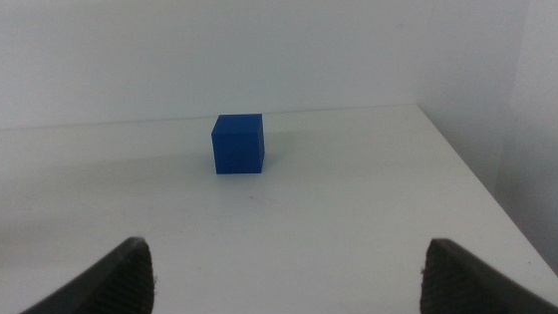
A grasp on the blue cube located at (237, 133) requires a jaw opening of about 5.4 cm.
